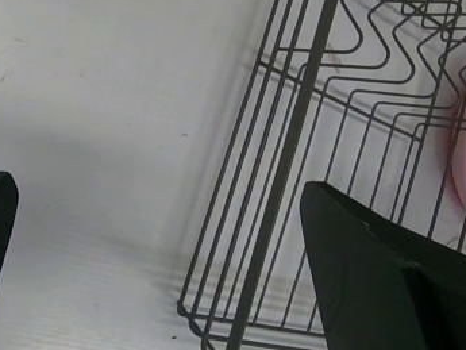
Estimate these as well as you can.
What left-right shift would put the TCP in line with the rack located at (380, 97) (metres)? Right 0.191 meters
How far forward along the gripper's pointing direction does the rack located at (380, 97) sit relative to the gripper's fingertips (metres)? 0.251 meters
